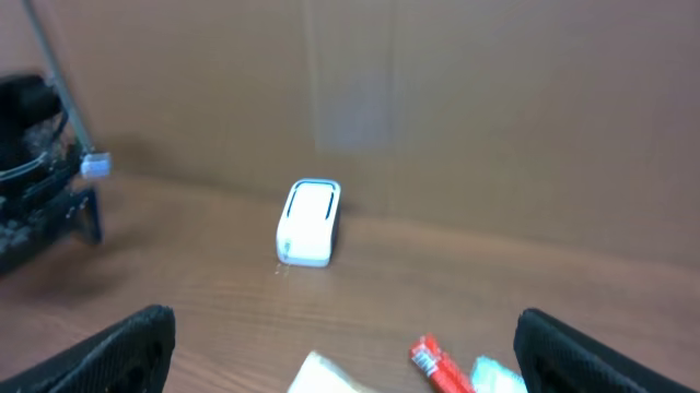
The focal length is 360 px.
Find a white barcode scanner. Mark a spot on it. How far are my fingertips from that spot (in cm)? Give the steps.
Where the fingertips would meet: at (346, 324), depth ~ 9.5 cm
White barcode scanner: at (307, 228), depth ~ 57.1 cm
Ahead = object depth - fingertip depth = 57.1 - 9.5 = 47.6 cm
Right of the fingertips ~ -6.2 cm
Down from the fingertips ~ 2.0 cm
Distance = sqrt(ahead**2 + right**2 + down**2) = sqrt(47.6**2 + (-6.2)**2 + 2.0**2) = 48.0 cm
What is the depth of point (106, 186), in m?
0.88
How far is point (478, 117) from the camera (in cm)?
55.8
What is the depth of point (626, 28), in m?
0.45
